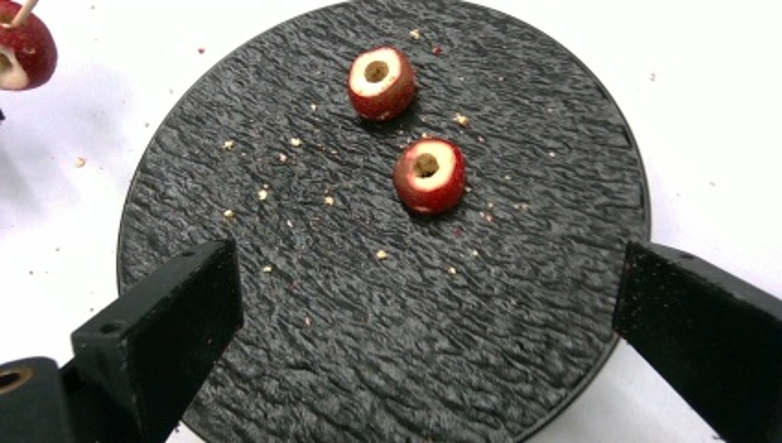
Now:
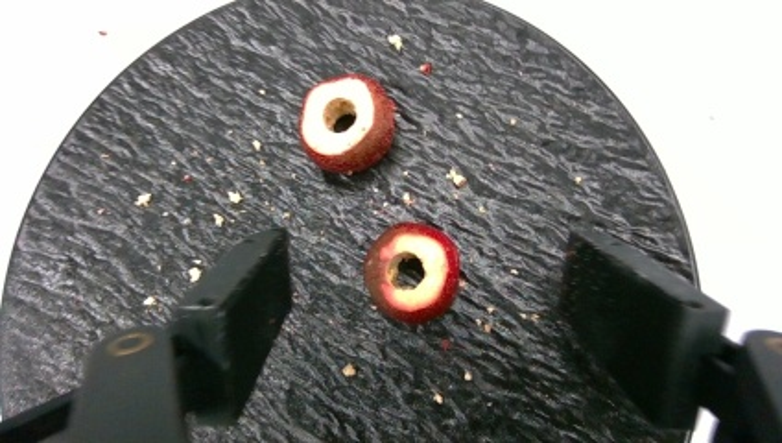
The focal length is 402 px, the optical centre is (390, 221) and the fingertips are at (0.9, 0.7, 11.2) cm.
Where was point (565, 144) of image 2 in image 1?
[538, 89]
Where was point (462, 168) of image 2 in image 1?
[464, 113]
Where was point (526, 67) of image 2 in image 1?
[508, 42]
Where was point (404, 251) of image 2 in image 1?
[424, 154]
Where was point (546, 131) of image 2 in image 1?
[524, 83]
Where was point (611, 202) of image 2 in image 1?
[575, 120]
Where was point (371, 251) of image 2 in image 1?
[399, 156]
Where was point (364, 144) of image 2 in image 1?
[393, 88]
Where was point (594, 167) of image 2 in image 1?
[560, 100]
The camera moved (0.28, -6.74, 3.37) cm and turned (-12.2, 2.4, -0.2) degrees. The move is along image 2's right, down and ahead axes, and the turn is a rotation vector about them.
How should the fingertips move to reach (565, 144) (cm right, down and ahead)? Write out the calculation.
Match in image 1: (538, 89)
Lens distortion: small
Without the rotation = (538, 89) rotated by (12.2, -2.4, 0.2) degrees = (533, -11)
Shift in y = -11 − 144 = -155 px
Pixels from centre = -11 − 221 = -232 px
Depth = (focal length × move down − pixels from centre × move ahead) ÷ shift = (402 × (-6.74) − (-232) × 3.37) ÷ (-155) = (-2709.48 − (-781.84)) ÷ (-155) = -1927.64 ÷ (-155) = 12.4 cm
Right of the camera = (x − centre x) × depth ÷ focal length = (565 − 390) × 12.4 ÷ 402 = 5.4 cm
Down from the camera = (y − centre y) × depth ÷ focal length = (144 − 221) × 12.4 ÷ 402 = -2.4 cm
From the fingertips = (right, down, depth) − fingertips = (5.4, -2.4, 12.4) − (0.9, 0.7, 11.2) = (4.5, -3.1, 1.2) cm
Would closing now pinch that exact spot? no
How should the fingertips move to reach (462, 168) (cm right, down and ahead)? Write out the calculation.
Match in image 1: (464, 113)
Lens distortion: small
Without the rotation = (464, 113) rotated by (12.2, -2.4, 0.2) degrees = (453, 16)
Shift in y = 16 − 168 = -152 px
Pixels from centre = 16 − 221 = -205 px
Depth = (focal length × move down − pixels from centre × move ahead) ÷ shift = (402 × (-6.74) − (-205) × 3.37) ÷ (-152) = (-2709.48 − (-690.85)) ÷ (-152) = -2018.63 ÷ (-152) = 13.3 cm
Right of the camera = (x − centre x) × depth ÷ focal length = (462 − 390) × 13.3 ÷ 402 = 2.4 cm
Down from the camera = (y − centre y) × depth ÷ focal length = (168 − 221) × 13.3 ÷ 402 = -1.8 cm
From the fingertips = (right, down, depth) − fingertips = (2.4, -1.8, 13.3) − (0.9, 0.7, 11.2) = (1.5, -2.5, 2.1) cm
Would closing now pinch that exact spot? no
